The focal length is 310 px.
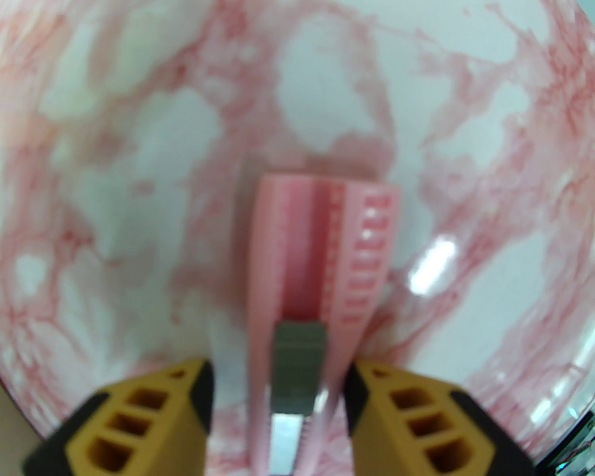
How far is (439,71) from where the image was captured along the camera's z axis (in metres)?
0.072

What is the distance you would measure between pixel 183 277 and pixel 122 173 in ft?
0.118

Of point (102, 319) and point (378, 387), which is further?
point (102, 319)

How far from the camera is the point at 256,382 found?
0.082 meters

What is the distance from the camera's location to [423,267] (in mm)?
83

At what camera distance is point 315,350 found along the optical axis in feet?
0.237

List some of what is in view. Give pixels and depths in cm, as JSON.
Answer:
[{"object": "knife", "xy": [321, 241], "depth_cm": 7.2}]

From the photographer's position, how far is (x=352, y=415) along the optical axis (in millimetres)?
80

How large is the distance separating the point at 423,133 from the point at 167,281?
0.086 metres

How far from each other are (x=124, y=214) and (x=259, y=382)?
64mm

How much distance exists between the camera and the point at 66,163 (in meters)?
0.083

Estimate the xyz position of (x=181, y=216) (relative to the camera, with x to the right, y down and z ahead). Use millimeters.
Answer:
(-27, -2, 84)

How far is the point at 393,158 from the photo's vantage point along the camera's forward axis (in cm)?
7.8

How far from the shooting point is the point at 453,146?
7.6 cm

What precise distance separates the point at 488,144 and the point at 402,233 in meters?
0.040

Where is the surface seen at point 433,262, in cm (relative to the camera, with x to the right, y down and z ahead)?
(4.6, 1.2, 8.3)
